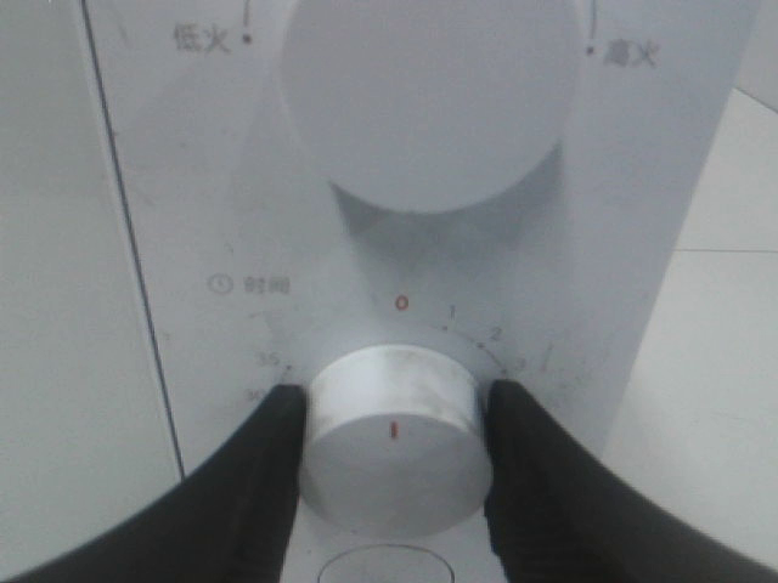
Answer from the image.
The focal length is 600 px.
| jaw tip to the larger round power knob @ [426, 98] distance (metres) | 0.070 |
